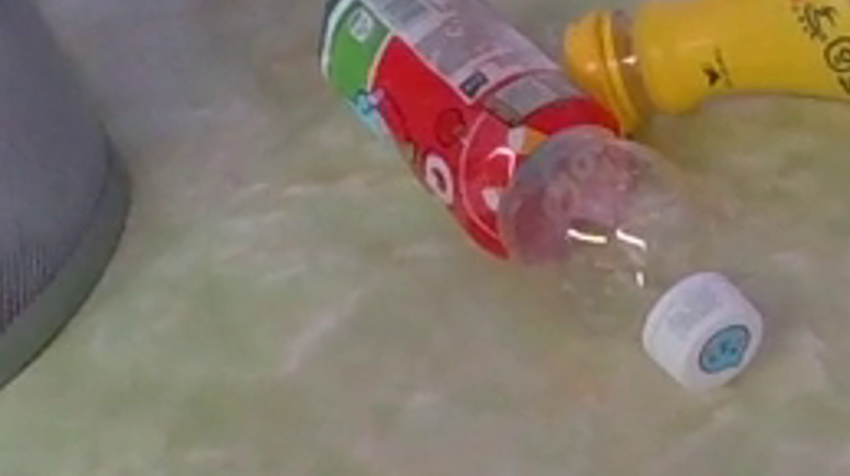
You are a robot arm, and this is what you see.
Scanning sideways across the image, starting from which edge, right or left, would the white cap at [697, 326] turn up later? left
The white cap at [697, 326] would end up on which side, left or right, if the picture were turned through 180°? left
